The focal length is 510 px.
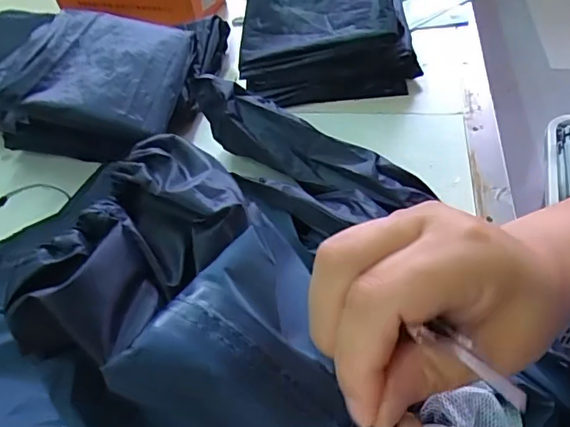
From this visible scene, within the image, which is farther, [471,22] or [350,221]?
[471,22]

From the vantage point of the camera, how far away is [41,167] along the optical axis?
800 millimetres

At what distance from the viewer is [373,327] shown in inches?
6.02

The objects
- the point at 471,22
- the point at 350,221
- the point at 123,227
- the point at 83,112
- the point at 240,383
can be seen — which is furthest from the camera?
the point at 471,22

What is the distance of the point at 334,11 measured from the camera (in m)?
0.82

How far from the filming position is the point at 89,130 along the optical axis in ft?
2.29

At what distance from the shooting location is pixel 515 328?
171 mm

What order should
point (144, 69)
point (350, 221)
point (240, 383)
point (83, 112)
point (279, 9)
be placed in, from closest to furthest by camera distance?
point (240, 383) → point (350, 221) → point (83, 112) → point (144, 69) → point (279, 9)

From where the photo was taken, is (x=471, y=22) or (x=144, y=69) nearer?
(x=144, y=69)

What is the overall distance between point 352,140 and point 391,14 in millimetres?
218

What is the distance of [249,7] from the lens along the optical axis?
881mm

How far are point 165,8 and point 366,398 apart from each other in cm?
99.4

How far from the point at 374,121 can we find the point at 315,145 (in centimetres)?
20.7

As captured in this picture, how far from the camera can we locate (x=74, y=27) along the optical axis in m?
0.80

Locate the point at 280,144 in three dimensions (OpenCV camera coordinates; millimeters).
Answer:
(-3, -85, 636)

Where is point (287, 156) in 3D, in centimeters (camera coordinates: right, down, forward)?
(0.5, -6.9, 62.2)

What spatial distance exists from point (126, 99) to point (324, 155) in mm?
296

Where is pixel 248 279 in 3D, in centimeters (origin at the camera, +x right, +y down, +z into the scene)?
(-1.2, 2.3, 18.5)

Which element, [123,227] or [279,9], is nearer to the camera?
[123,227]

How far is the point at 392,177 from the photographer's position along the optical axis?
1.918 ft

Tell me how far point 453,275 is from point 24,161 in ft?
2.60

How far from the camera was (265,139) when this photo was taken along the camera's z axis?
25.33 inches

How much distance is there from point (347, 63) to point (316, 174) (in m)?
0.28
